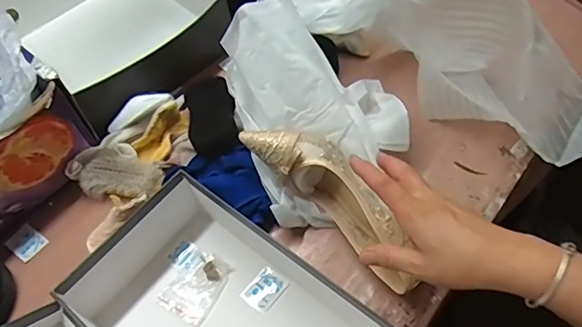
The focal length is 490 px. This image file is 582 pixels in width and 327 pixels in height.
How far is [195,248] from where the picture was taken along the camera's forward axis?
22.74 inches

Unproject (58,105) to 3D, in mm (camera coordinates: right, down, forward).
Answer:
(-267, -66, 562)

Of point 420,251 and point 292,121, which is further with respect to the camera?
point 292,121

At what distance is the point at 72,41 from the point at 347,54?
0.514 meters

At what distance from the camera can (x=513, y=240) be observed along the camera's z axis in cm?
37.5

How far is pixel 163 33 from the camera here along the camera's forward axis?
92.4cm

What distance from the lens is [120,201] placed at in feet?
1.910

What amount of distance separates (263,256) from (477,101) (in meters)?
0.318

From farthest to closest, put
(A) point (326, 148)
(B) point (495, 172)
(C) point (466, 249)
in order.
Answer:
1. (B) point (495, 172)
2. (A) point (326, 148)
3. (C) point (466, 249)

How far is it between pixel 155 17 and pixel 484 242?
0.744m

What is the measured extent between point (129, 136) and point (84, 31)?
35.6 centimetres

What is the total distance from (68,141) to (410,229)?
0.429 meters

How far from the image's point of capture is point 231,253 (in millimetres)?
568

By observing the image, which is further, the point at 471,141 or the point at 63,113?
the point at 471,141

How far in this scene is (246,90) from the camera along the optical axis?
1.994ft

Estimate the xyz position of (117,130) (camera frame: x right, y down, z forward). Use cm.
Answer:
(-22.9, -4.4, 64.6)

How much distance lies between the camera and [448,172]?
609 mm

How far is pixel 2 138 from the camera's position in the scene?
1.718 ft

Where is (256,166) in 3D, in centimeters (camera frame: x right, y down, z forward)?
(-4.1, 0.3, 58.6)

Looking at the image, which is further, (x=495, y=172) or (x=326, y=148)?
(x=495, y=172)

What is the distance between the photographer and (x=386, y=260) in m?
0.422

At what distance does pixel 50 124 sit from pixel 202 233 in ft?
0.707

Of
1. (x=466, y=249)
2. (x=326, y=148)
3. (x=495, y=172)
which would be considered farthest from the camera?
(x=495, y=172)
